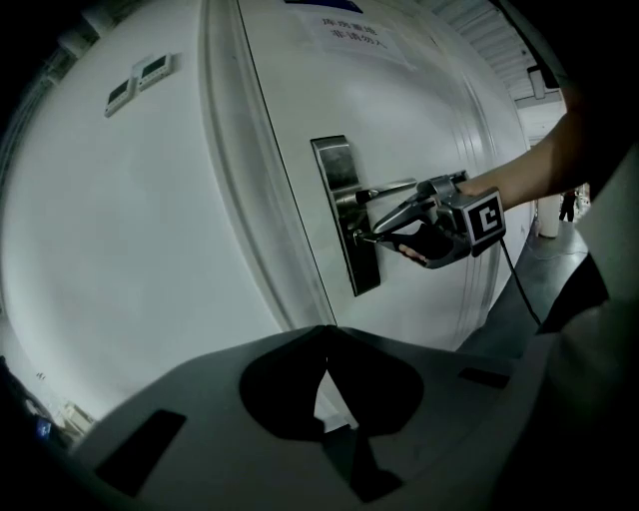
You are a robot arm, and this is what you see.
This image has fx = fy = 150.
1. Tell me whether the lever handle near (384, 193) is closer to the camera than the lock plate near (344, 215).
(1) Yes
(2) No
1
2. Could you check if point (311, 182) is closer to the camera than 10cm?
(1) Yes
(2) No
2
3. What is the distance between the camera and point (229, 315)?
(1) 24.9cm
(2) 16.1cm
1
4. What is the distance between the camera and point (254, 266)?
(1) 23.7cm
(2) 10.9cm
1
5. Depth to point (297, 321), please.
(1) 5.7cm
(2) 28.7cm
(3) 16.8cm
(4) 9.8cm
2
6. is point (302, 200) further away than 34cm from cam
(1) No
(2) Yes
1
